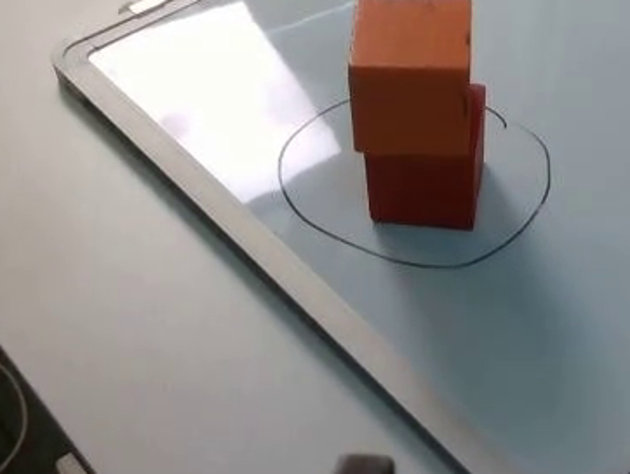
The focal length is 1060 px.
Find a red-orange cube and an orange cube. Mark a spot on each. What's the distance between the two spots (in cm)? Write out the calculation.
Red-orange cube: pixel (427, 183), depth ≈ 48.2 cm
Orange cube: pixel (413, 72), depth ≈ 43.1 cm
Gap across the image ≈ 4.3 cm
Depth gap = 48.2 - 43.1 = 5.1 cm
Straight-line distance = √(gap across the image² + depth gap²) = √(4.3² + 5.1²) = 6.7 cm
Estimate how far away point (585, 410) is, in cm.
44.2
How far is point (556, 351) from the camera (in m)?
0.461
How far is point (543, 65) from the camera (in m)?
0.585
